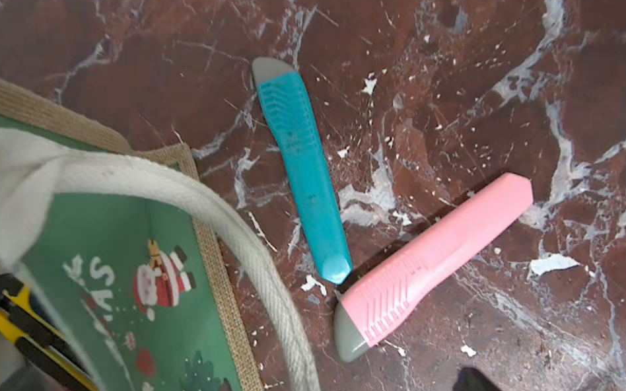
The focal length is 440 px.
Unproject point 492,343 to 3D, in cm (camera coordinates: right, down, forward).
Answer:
(11.0, 8.5, 31.1)

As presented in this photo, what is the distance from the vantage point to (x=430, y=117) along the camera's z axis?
1.058 feet

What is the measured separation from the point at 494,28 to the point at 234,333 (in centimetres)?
27.1

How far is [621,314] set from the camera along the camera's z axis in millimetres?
308

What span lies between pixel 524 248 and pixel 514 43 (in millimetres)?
131

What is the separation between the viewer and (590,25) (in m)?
0.321

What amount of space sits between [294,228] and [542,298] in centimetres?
16.1

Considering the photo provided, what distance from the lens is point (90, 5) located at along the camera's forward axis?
34.5 cm

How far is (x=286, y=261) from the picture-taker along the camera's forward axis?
1.056 feet

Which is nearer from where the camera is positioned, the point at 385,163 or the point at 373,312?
the point at 373,312

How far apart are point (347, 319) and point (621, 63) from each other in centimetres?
24.1

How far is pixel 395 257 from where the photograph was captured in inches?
12.06

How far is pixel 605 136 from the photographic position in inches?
12.42

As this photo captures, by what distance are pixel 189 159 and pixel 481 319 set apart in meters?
0.223

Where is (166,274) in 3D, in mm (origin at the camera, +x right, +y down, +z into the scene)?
(-100, 48, 293)

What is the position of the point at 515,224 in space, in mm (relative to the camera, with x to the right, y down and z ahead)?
(129, 16, 315)

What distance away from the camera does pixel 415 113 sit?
0.323m

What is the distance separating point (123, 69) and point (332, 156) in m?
0.182

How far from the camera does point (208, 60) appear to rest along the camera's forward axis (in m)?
0.335

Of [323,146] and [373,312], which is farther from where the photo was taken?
[323,146]
